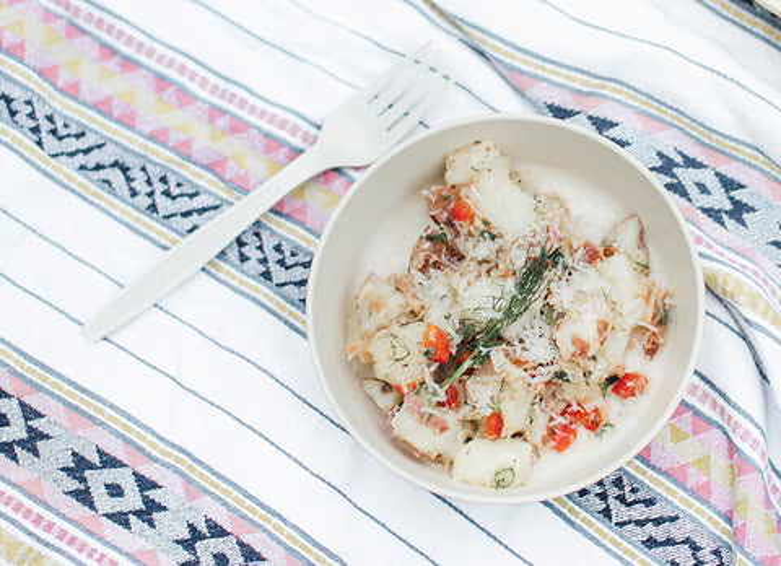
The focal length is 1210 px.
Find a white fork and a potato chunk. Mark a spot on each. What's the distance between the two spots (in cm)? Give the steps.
White fork: pixel (329, 152), depth ~ 49.5 cm
Potato chunk: pixel (493, 462), depth ~ 45.4 cm
Difference across the image ~ 13.7 cm
Depth difference = 49.5 - 45.4 = 4.1 cm
Total distance = sqrt(difference across the image**2 + depth difference**2) = sqrt(13.7**2 + 4.1**2) = 14.3 cm
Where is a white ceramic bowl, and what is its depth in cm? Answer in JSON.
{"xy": [394, 235], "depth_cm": 48.9}
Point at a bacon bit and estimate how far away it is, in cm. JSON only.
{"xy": [433, 256], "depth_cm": 46.3}
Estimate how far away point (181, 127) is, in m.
0.509
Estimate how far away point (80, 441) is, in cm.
49.9
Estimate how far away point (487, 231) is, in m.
0.453
